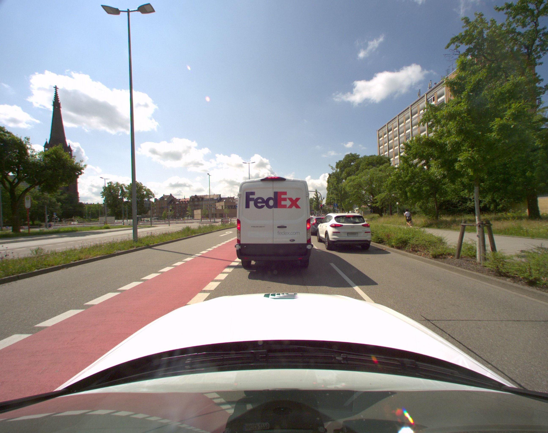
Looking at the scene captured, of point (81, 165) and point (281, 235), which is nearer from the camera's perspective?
point (281, 235)

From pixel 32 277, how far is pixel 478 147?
12.4m

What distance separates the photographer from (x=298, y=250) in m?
5.19

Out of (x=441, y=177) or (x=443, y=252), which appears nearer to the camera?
(x=441, y=177)

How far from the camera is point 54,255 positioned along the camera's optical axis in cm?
678

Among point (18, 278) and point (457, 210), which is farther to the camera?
point (457, 210)

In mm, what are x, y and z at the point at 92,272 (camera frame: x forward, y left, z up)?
(5685, 5125, -1568)

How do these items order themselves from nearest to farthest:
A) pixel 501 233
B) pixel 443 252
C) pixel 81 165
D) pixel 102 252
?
1. pixel 443 252
2. pixel 102 252
3. pixel 501 233
4. pixel 81 165

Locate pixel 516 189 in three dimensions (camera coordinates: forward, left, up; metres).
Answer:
(13.13, -15.29, 1.62)

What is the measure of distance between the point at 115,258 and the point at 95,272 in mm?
2171

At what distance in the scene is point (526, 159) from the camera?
12.2m

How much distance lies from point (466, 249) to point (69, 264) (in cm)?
1263

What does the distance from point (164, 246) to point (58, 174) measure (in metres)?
22.6

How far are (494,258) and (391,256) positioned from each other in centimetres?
289

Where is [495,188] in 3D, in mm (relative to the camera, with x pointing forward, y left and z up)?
(14867, -15748, 1912)

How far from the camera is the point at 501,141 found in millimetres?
4830

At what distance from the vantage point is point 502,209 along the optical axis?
22.6 m

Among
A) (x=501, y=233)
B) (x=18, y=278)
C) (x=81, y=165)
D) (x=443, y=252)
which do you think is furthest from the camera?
(x=81, y=165)

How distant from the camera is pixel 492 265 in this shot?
478 centimetres

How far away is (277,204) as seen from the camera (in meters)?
5.33

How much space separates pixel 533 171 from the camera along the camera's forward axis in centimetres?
1195

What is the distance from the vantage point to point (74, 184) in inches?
966

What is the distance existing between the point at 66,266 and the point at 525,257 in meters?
11.7
